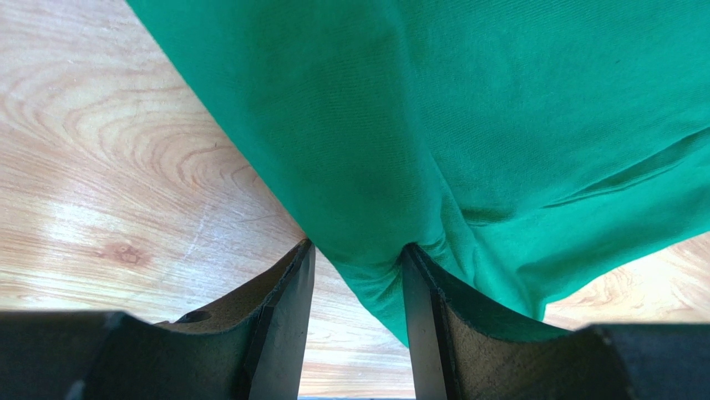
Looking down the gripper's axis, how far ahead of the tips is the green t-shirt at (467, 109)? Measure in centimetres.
2.3 centimetres
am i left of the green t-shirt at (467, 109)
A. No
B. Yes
B
